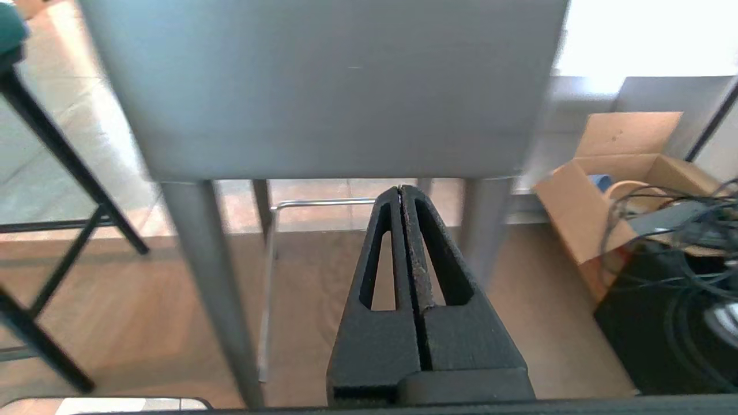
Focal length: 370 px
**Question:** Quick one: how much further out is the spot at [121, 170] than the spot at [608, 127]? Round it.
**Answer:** roughly 31 centimetres

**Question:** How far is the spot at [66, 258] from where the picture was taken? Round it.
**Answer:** roughly 72 centimetres

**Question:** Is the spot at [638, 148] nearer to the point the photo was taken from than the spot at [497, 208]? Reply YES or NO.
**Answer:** NO

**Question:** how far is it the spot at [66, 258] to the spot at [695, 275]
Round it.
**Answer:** roughly 116 centimetres

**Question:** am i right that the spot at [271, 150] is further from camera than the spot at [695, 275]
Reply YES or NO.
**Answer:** NO

